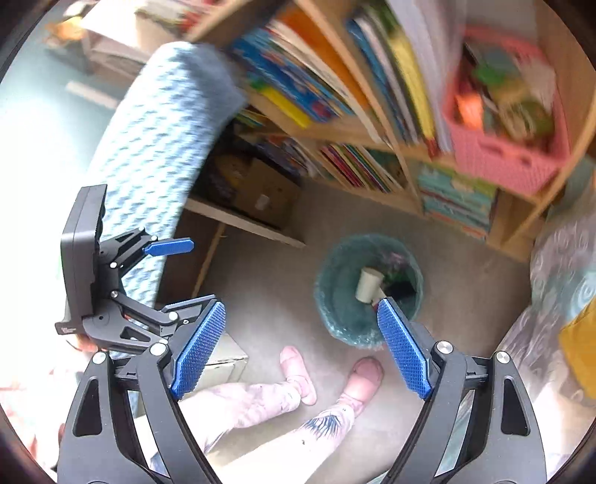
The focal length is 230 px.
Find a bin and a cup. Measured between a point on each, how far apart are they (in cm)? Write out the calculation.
Bin: pixel (335, 298), depth ≈ 55.6 cm
Cup: pixel (368, 285), depth ≈ 61.3 cm
Difference across the image ≈ 10.3 cm
Depth difference = 61.3 - 55.6 = 5.7 cm
Straight-line distance = √(difference across the image² + depth difference²) = √(10.3² + 5.7²) = 11.8 cm
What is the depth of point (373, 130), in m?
0.32
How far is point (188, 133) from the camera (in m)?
0.33
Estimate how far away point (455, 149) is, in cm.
25.3
